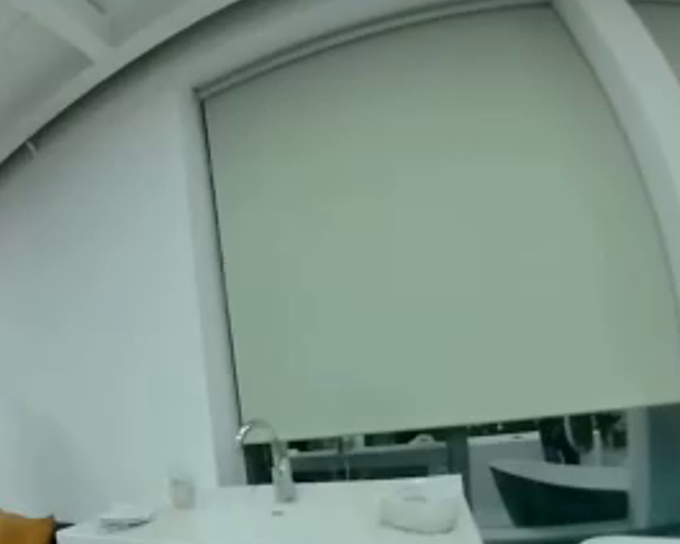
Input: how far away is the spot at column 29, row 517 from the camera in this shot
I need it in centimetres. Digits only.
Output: 117.4
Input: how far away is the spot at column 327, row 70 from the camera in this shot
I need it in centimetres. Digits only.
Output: 176.0
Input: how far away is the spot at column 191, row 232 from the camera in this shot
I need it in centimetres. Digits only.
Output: 142.2
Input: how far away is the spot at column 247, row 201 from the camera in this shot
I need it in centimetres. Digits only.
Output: 160.5
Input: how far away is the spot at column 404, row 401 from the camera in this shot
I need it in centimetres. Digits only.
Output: 124.3
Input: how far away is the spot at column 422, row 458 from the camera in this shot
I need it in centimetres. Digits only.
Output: 142.5
